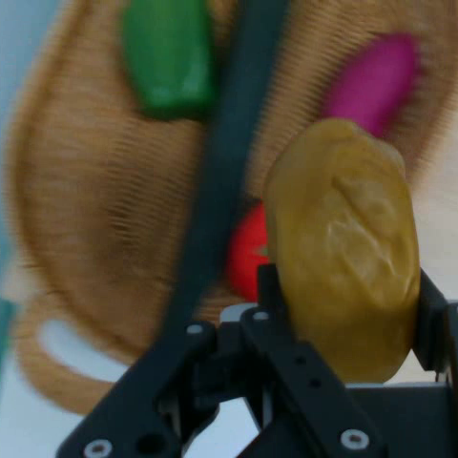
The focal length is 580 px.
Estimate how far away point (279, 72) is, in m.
0.433
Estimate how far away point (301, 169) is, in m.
0.172
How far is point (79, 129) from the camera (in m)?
0.443
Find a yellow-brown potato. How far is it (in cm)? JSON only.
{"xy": [346, 248], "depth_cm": 15.8}
